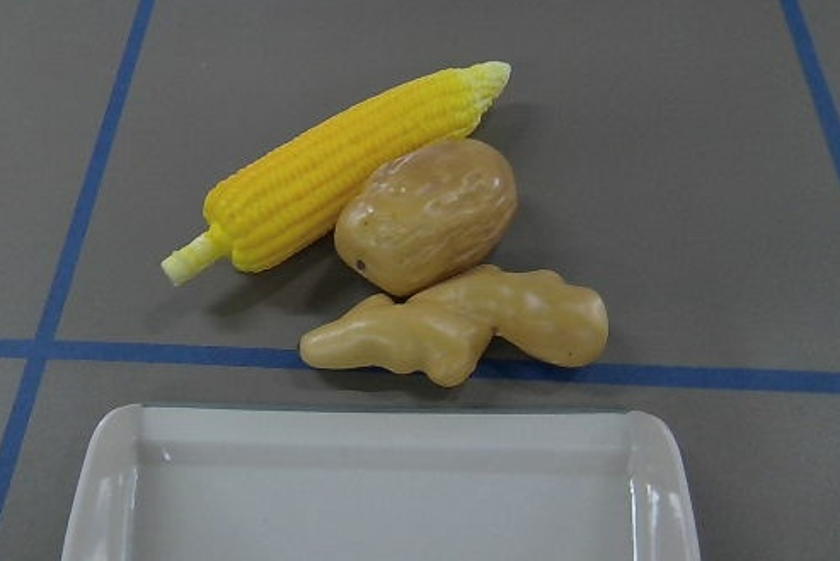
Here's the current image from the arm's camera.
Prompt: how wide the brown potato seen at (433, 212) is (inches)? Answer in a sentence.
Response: The brown potato seen at (433, 212) is approximately 2.3 inches in width.

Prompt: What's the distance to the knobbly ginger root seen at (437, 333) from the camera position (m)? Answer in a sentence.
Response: In this image, the depth of the knobbly ginger root seen at (437, 333) is roughly 0.341 meters.

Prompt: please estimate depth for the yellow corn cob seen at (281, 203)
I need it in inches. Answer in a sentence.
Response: The yellow corn cob seen at (281, 203) lies at roughly 14.4 inches from the camera.

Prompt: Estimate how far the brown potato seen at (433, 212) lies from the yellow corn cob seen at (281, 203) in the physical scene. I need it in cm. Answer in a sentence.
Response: Taking depth into account, the yellow corn cob seen at (281, 203) and the brown potato seen at (433, 212) are 7.0 centimeters apart.

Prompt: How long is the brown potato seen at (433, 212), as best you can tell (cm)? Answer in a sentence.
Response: The length of the brown potato seen at (433, 212) is about 8.8 centimeters.

